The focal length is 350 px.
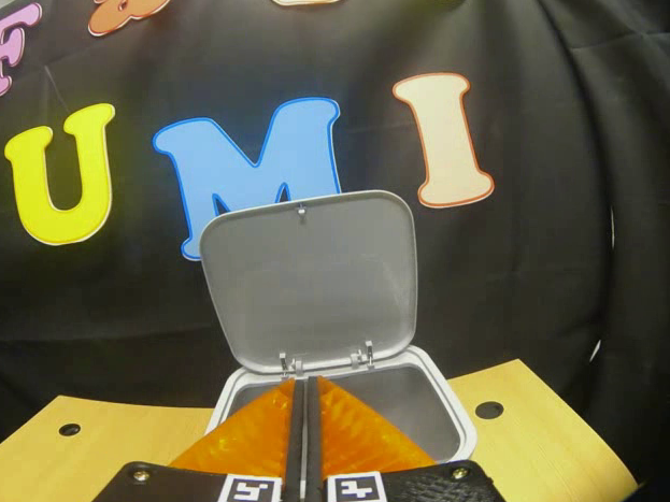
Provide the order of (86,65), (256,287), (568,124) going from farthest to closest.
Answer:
(568,124), (86,65), (256,287)

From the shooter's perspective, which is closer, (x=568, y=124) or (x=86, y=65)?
(x=86, y=65)

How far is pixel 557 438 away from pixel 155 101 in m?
0.95

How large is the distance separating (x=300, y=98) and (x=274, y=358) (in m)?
0.47

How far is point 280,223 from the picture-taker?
0.930 ft

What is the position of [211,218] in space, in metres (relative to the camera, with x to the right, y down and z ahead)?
(-0.213, -0.062, 0.566)

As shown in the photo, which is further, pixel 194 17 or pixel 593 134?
pixel 593 134

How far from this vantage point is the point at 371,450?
88 millimetres

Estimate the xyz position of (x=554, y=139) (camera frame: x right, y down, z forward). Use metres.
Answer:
(0.476, -0.261, 0.591)

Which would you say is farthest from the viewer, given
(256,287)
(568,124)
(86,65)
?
(568,124)

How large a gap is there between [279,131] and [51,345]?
2.391ft

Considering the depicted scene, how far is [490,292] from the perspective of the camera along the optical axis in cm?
65.1

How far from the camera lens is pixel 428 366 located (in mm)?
303

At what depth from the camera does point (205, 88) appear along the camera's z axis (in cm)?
51.4

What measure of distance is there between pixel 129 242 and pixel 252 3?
575 millimetres

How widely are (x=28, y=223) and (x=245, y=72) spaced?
0.56 metres

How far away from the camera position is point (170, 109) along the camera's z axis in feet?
1.68

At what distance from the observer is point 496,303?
65.7 centimetres

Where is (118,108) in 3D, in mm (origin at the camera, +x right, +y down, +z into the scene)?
(-396, -299, 493)

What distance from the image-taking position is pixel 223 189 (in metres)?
0.56

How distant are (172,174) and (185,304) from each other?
0.27m

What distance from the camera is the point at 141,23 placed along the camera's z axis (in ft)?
1.49
